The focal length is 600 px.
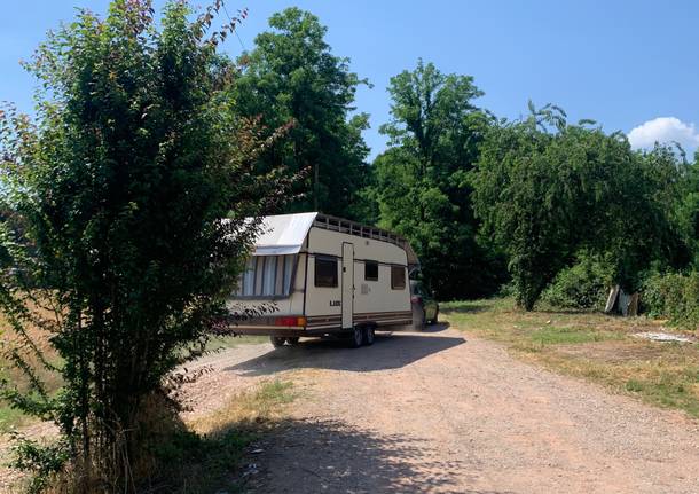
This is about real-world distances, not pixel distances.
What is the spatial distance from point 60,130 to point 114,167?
0.62 meters

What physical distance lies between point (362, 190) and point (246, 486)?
28.7 meters

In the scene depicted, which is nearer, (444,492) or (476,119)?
(444,492)

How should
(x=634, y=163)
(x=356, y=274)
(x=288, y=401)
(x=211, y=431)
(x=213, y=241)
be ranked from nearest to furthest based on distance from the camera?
(x=213, y=241) → (x=211, y=431) → (x=288, y=401) → (x=356, y=274) → (x=634, y=163)

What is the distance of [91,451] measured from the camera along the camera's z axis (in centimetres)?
554

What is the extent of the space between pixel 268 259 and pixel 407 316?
5976 millimetres

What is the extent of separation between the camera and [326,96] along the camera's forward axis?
1180 inches

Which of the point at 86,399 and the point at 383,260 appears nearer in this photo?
the point at 86,399

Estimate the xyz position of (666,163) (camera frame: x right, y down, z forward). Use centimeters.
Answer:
(1355, -358, 2561)

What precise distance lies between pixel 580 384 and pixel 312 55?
24725 millimetres

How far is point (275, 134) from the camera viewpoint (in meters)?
6.97

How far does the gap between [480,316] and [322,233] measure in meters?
13.5

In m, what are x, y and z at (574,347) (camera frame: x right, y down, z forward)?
(5.39, 2.41, 14.32)

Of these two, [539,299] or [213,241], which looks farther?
[539,299]

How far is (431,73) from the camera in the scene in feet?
126

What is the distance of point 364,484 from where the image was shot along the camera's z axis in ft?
17.6

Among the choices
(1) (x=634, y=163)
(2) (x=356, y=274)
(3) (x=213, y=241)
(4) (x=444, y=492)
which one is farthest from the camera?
(1) (x=634, y=163)

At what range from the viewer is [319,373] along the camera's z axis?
1100cm

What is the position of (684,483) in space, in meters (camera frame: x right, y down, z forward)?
(2.97, 2.09, 5.30)

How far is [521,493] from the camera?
16.5 ft

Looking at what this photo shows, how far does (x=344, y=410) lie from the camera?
8086 millimetres

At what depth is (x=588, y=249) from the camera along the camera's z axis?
27047 millimetres

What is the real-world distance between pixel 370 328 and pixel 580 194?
13.8 meters
